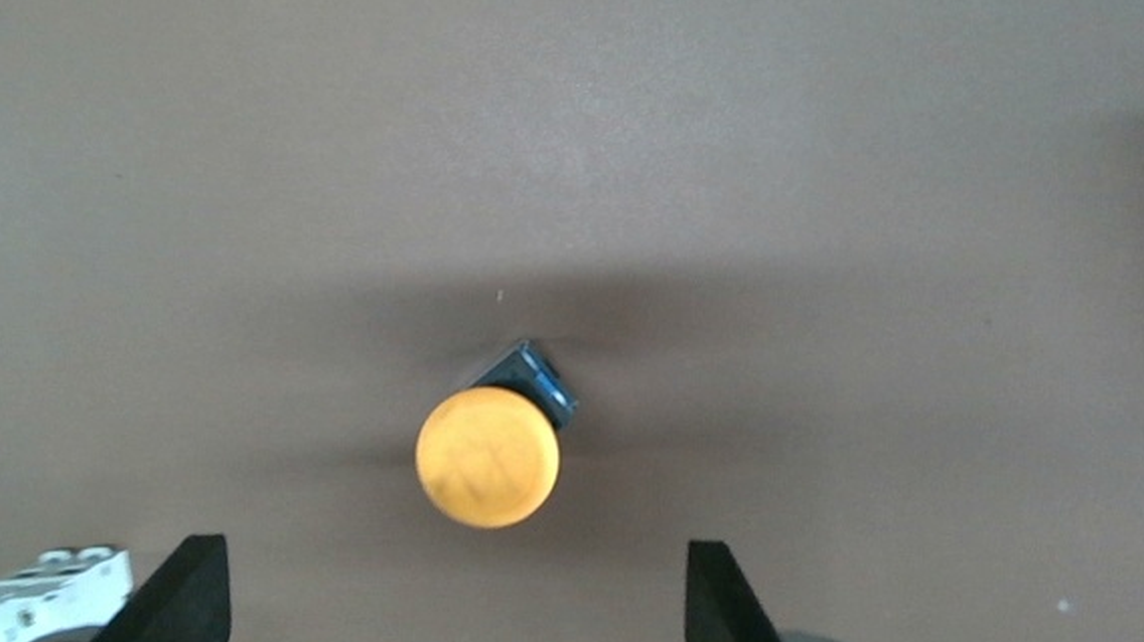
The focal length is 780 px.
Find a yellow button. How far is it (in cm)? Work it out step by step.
Position in the image: (486, 445)
Edge pixels: (438, 407), (537, 507)
Apparent size = sqrt((537 - 438)**2 + (507 - 407)**2) = 141 px
Real size ~ 3.8 cm
Distance from the camera = focal length * real size / apparent size = 780 * 3.8 / 141 = 21.0 cm
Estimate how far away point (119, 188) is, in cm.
29.6
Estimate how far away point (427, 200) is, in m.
0.28
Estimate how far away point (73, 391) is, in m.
0.30
